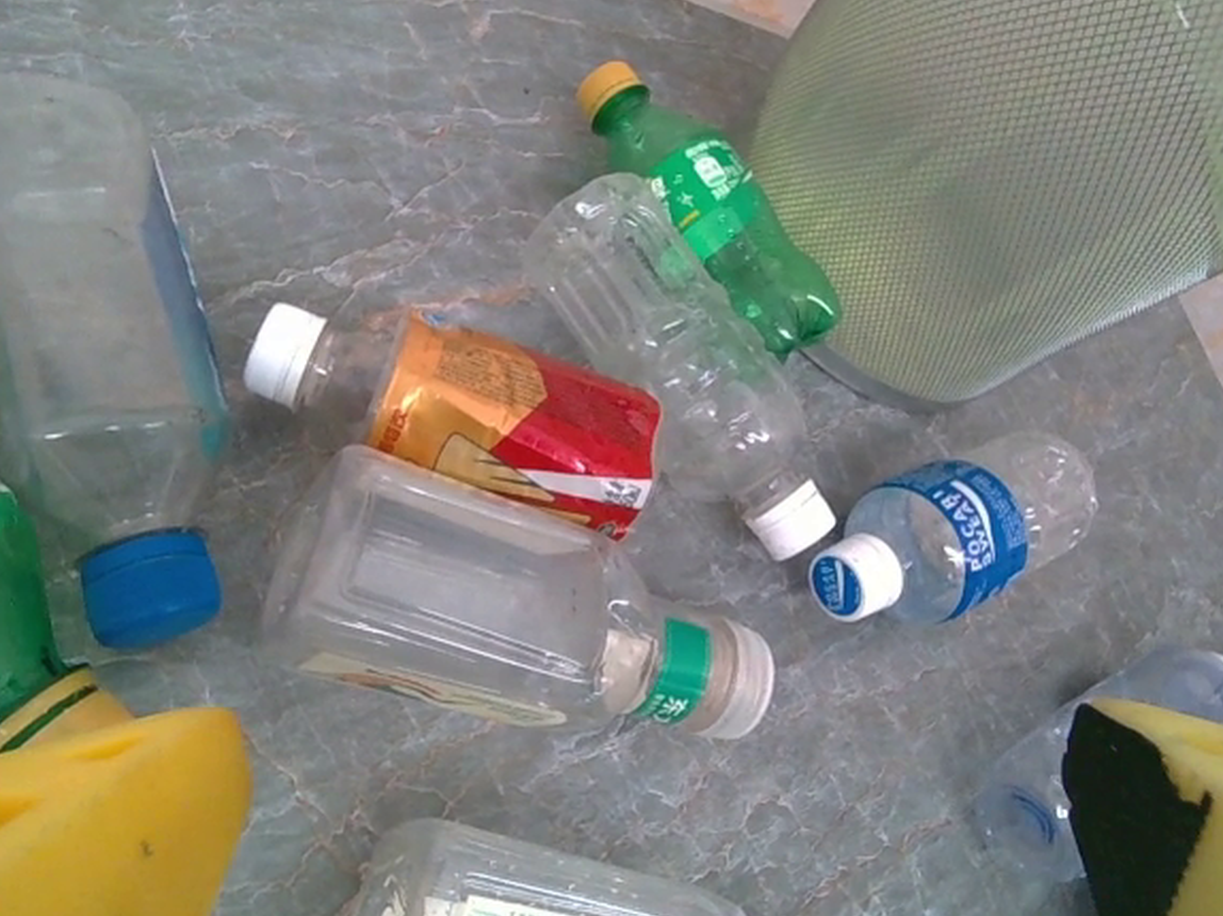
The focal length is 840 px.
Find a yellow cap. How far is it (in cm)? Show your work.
Pixel: (614, 77)
Edge pixels: (580, 104), (631, 69)
Size in pixels = sqrt((631 - 580)^2 + (104 - 69)^2) = 62 px
Physical size: about 2.8 cm
Distance from the camera = focal length * physical size / size in pixels = 840 * 2.8 / 62 = 37.9 cm
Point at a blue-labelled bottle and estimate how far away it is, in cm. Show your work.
Pixel: (944, 531)
Edge pixels: (925, 465), (980, 604)
Size in pixels = sqrt((980 - 925)^2 + (604 - 465)^2) = 149 px
Physical size: about 6.1 cm
Distance from the camera = focal length * physical size / size in pixels = 840 * 6.1 / 149 = 34.4 cm
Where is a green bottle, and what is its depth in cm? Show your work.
Pixel: (780, 290)
Edge pixels: (597, 71), (825, 332)
Size in pixels = sqrt((825 - 597)^2 + (332 - 71)^2) = 347 px
Physical size: about 16.0 cm
Distance from the camera = focal length * physical size / size in pixels = 840 * 16.0 / 347 = 38.7 cm
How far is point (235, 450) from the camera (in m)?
0.274
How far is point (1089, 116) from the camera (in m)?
0.284
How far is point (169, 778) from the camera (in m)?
0.082
